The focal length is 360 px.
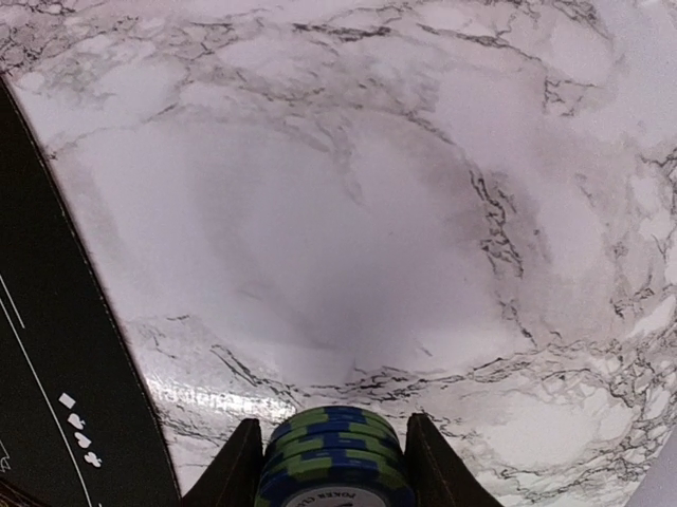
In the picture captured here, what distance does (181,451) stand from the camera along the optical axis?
0.126 metres

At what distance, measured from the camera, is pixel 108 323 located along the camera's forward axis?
4.36 inches

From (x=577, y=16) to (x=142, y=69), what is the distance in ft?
0.535

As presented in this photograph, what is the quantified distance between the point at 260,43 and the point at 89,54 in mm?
61

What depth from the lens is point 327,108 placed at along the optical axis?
0.343 feet

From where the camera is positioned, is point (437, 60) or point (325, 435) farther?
point (437, 60)

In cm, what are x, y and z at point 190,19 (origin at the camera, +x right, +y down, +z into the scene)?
(-4.4, -7.4, 9.5)

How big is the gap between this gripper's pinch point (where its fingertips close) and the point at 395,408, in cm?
4.2

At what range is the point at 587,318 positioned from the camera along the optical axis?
0.418 feet

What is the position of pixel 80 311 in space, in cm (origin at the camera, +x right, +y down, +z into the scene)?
(-8.9, 2.2, 10.9)

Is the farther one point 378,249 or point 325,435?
point 378,249

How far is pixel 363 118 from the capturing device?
4.17 inches

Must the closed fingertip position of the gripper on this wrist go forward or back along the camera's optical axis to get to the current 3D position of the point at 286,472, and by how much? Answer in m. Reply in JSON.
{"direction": "back", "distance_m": 0.022}

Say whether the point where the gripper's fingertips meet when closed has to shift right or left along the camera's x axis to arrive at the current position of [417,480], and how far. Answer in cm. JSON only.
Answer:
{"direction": "right", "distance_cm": 2.1}

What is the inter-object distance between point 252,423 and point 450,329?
0.242 ft

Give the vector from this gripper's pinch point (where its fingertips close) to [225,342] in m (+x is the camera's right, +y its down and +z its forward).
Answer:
(-0.036, -0.021, 0.024)

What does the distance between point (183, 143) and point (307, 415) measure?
0.088 meters

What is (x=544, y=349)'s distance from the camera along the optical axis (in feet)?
0.420

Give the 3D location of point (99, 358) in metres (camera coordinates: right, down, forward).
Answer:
(-0.085, 0.040, 0.113)

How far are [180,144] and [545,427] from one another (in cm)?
19.1

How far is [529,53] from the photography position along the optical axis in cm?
10.4

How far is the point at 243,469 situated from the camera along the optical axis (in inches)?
2.84

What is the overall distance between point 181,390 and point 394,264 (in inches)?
3.48

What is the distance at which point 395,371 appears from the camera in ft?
0.407
